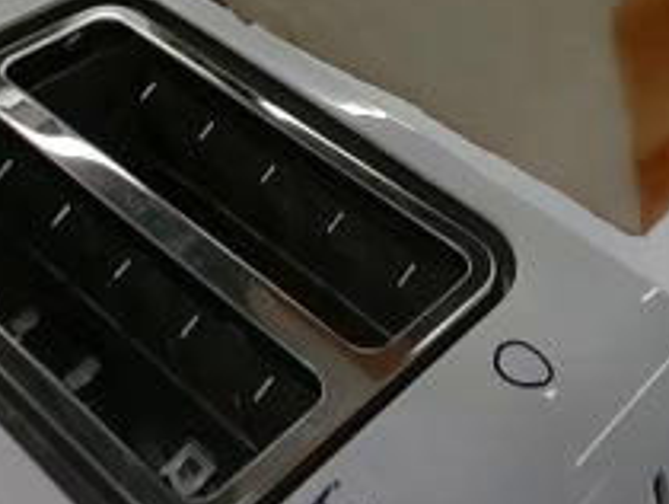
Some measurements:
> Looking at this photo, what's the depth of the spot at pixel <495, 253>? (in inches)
8.5 inches.
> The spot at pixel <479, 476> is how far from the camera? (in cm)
Close to 18.2 centimeters.
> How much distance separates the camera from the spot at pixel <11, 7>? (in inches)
Depth: 11.1 inches.
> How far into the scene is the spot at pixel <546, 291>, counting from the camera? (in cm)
I'd estimate 21.1 centimeters.
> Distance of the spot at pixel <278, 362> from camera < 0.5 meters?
yes
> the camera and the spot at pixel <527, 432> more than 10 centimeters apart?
yes
